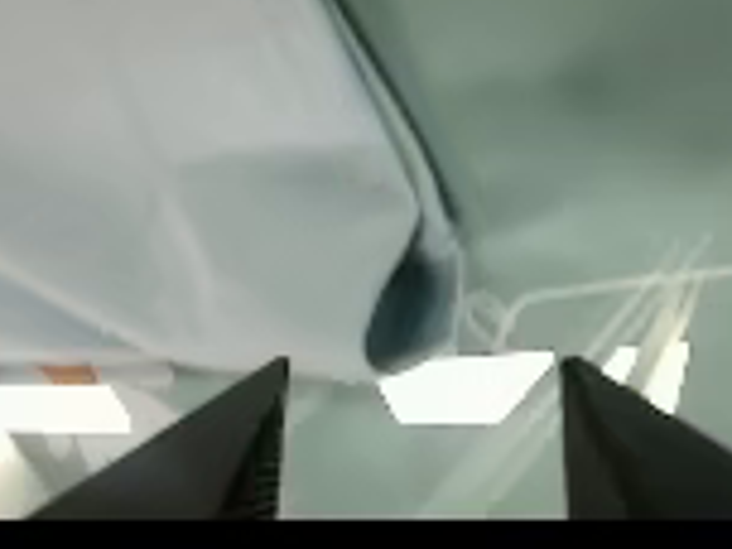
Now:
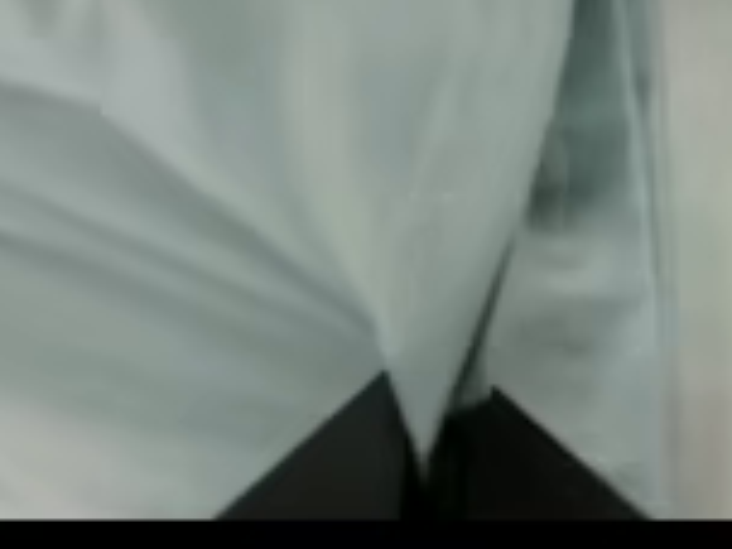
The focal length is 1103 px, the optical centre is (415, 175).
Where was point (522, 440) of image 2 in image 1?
on the gripper
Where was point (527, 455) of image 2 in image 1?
on the gripper
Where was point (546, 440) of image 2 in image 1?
on the gripper
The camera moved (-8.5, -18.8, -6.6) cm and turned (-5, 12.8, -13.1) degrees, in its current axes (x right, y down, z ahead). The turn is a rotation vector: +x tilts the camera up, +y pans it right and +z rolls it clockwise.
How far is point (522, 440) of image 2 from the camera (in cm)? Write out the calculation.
Match in image 1: it moves with the camera, so can't triangulate
Depth ≈ 15.5 cm
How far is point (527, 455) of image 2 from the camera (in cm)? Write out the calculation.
Match in image 1: it moves with the camera, so can't triangulate
Depth ≈ 15.0 cm
